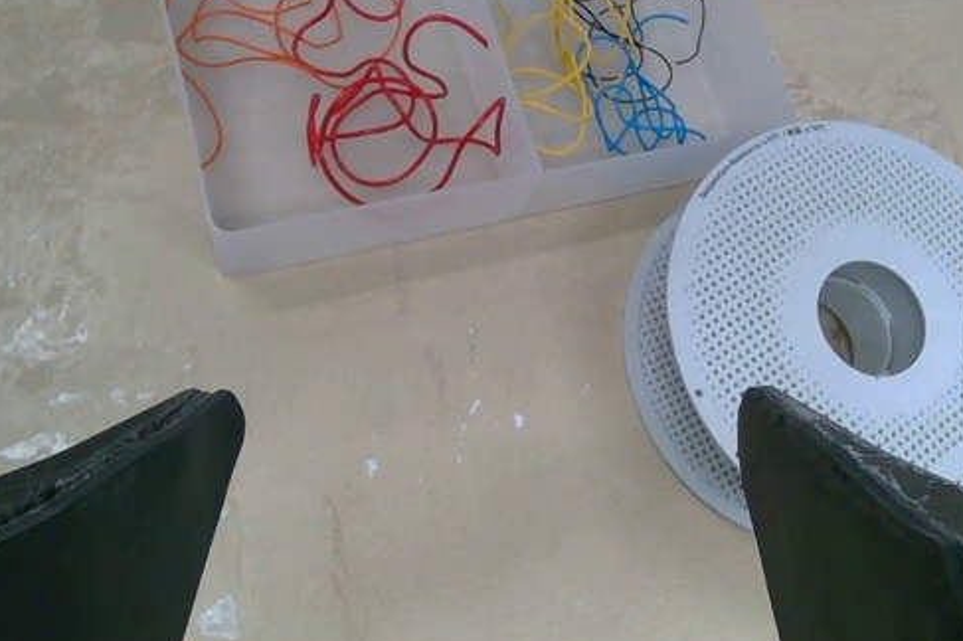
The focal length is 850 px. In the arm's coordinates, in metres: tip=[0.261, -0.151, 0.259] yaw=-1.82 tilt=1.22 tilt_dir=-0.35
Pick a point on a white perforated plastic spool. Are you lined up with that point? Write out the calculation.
White perforated plastic spool: at (831, 196)
Where the gripper would land, going straight down: (351, 523)
Error right in the image ≈ 0.211 m
Error up in the image ≈ 0.151 m
Image right, in the arm's axes = (cos(yaw), sin(yaw)) = (cos(-1.82), sin(-1.82)) = (-0.247, -0.969)
Image up, in the arm's axes = (-sin(yaw), cos(yaw)) = (0.969, -0.247)
Move = error right × image right + error up × image up = 0.211 × (-0.247, -0.969) + 0.151 × (0.969, -0.247) = (0.094, -0.242) m
Goal = tip + move = (0.261, -0.151) + (0.094, -0.242) = (0.355, -0.393) m
Distance to move = √(0.094² + (-0.242)²) = 0.260 m
Lined up (within 0.02 m)? 0.260 ≥ 0.02, so no
